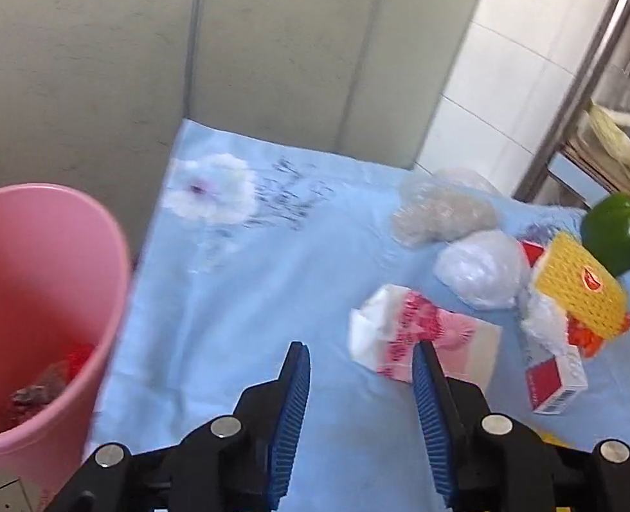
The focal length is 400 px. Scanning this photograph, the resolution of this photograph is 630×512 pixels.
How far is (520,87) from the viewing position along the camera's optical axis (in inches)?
34.31

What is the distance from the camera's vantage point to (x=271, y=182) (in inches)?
13.14

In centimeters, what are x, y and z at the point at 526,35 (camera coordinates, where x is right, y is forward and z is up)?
(52.4, 79.4, 57.0)

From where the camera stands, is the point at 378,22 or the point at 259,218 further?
the point at 378,22

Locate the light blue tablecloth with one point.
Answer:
[264, 267]

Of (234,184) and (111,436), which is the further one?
(234,184)

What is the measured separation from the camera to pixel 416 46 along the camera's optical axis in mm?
861

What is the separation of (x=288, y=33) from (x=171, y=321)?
60.9 centimetres

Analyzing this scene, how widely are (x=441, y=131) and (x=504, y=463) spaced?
3.921 feet

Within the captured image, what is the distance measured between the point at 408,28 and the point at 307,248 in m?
0.757

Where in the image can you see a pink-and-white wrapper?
[418,332]

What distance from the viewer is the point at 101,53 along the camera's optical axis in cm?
46.5

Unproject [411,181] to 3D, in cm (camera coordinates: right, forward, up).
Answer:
(9.2, 36.8, 7.1)

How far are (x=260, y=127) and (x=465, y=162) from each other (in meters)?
0.653

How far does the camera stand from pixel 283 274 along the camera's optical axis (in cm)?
27.3

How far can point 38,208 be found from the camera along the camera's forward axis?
27.7 cm

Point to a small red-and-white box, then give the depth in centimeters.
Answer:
(557, 377), 20.8 centimeters

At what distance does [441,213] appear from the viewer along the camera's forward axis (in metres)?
0.309

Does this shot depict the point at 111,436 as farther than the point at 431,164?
No

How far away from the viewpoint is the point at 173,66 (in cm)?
55.8

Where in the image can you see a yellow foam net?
(579, 290)
